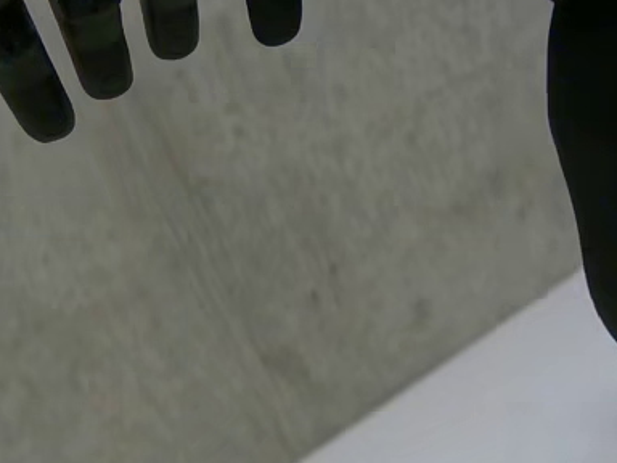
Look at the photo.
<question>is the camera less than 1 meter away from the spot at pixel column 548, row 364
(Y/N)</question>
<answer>Y.</answer>
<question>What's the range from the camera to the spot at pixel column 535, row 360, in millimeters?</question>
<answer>628 millimeters.</answer>
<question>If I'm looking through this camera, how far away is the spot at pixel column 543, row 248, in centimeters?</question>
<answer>84.2 centimeters.</answer>
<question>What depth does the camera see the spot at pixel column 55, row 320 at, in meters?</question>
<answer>0.611 meters.</answer>
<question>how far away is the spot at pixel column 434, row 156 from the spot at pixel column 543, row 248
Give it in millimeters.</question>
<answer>197 millimeters.</answer>
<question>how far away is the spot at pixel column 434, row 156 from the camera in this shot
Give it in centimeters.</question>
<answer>79.9 centimeters.</answer>
